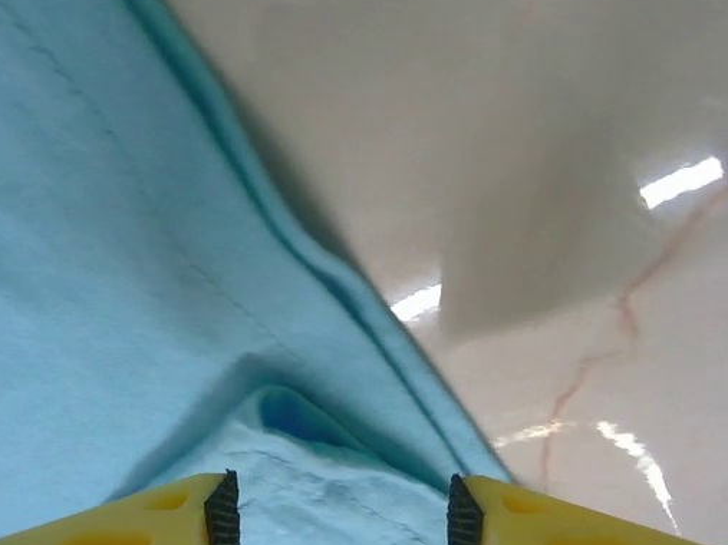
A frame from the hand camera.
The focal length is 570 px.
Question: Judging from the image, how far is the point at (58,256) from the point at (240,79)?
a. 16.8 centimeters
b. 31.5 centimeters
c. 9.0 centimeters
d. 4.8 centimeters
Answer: d. 4.8 centimeters

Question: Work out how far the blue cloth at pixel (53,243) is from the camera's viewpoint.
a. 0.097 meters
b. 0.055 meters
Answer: a. 0.097 meters

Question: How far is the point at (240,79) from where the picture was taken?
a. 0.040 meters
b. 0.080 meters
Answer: b. 0.080 meters

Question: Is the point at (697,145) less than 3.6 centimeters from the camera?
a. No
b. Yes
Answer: a. No

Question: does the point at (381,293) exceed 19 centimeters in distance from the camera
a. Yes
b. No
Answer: b. No

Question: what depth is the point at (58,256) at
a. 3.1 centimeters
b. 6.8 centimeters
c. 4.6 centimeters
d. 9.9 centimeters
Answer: d. 9.9 centimeters

